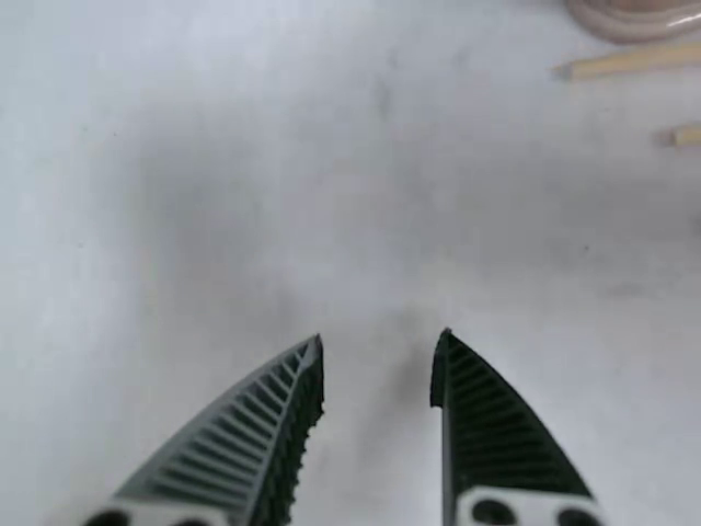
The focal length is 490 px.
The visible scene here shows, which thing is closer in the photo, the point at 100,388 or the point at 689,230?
the point at 689,230

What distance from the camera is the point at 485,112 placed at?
16.5 centimetres

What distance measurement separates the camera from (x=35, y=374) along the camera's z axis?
0.716 feet

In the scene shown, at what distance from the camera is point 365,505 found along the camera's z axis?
168 mm

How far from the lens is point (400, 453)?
0.544ft

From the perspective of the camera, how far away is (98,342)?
20.8 cm

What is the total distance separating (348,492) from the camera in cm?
17.0

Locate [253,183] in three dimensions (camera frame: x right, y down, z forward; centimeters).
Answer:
(-3.7, -3.1, 19.1)

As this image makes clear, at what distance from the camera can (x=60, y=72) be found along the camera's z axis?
0.735ft

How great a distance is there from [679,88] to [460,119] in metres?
0.07

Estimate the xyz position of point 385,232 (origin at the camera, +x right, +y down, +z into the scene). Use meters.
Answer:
(0.012, -0.011, 0.173)

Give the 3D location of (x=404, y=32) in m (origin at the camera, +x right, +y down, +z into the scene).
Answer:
(0.020, -0.083, 0.178)

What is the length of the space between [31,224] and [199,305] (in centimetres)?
9.6

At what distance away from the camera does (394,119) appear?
0.574 feet

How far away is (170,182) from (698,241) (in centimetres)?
18.5

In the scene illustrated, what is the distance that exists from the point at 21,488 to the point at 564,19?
283 mm

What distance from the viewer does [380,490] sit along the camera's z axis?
167mm

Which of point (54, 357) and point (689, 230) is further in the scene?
point (54, 357)

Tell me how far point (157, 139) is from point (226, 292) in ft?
0.23

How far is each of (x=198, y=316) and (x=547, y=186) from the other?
136 mm
